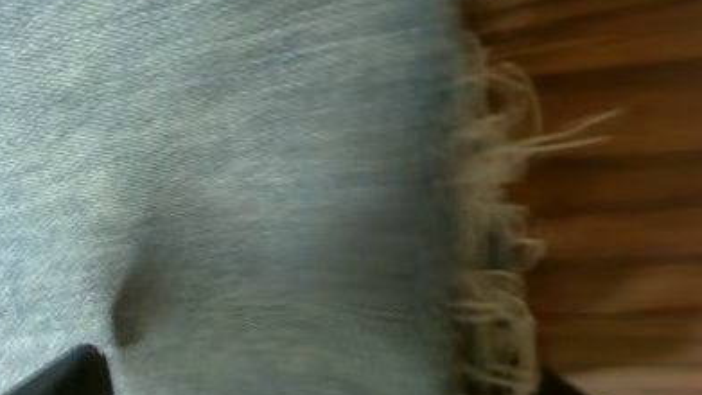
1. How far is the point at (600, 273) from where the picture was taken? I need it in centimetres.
9 centimeters
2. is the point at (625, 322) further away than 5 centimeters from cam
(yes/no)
yes
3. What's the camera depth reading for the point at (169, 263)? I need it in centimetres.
9 centimeters
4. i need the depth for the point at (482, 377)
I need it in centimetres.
9 centimeters
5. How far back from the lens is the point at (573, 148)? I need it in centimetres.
8 centimeters
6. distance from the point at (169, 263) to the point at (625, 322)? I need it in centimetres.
7 centimeters
